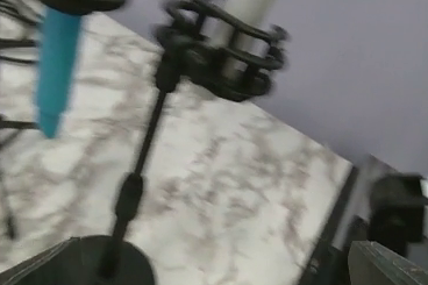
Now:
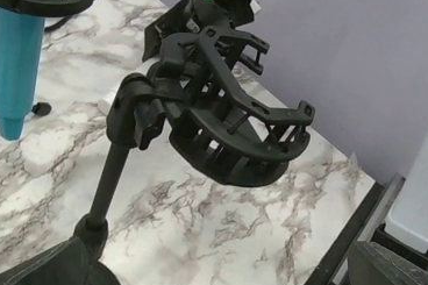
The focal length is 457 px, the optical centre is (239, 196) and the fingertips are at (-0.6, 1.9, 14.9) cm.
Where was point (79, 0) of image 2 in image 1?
[119, 0]
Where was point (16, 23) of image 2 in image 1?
[62, 25]
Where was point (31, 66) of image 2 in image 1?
[70, 66]
